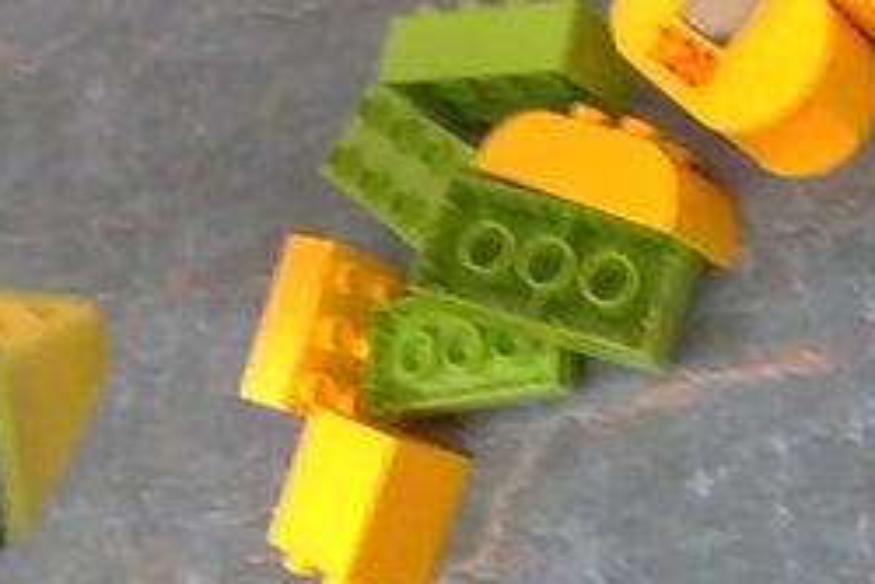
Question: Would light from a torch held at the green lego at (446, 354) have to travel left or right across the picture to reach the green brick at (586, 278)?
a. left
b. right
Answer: b

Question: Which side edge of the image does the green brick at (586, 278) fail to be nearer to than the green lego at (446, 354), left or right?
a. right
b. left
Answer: b

